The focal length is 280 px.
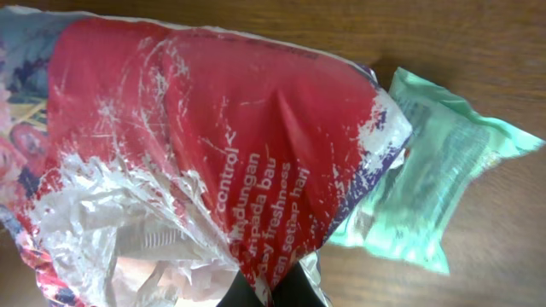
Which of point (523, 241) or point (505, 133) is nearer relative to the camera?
point (505, 133)

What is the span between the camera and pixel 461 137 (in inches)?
6.26

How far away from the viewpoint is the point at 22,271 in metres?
0.26

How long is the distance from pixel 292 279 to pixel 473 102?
19.8 centimetres

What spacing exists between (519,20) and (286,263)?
22.2cm

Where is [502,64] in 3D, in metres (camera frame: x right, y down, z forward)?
(0.155, -0.061, 0.186)

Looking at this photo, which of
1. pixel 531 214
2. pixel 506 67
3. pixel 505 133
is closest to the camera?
pixel 505 133

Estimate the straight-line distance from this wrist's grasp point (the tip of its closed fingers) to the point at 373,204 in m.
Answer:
0.11

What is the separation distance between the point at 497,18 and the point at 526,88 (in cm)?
5.2

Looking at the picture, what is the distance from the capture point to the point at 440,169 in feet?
0.55

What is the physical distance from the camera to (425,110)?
162 mm

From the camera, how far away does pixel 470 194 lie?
0.21m

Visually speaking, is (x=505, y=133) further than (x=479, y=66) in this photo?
No

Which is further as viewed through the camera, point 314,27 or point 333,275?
point 333,275

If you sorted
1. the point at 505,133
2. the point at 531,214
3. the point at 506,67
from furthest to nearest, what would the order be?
1. the point at 531,214
2. the point at 506,67
3. the point at 505,133

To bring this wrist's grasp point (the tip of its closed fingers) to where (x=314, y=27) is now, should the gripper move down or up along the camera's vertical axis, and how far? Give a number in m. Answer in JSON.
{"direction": "up", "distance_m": 0.121}

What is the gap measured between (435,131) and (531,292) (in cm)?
17.7

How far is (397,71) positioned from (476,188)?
110 millimetres

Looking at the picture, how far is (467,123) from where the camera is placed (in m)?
0.16

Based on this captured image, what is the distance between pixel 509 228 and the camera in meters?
0.21

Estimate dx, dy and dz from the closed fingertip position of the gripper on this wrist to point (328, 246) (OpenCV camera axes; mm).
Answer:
(46, 42, 132)

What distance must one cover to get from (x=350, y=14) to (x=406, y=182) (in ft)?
0.38

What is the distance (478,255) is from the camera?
217mm

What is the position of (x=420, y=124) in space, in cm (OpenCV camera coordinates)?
(8.7, -1.7, 16.3)

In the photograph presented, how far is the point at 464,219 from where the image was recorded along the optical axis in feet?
0.69

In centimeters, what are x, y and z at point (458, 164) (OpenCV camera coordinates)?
(11.0, 0.6, 16.4)

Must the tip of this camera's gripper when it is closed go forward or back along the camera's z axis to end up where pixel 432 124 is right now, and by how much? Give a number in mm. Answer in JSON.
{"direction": "forward", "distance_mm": 65}
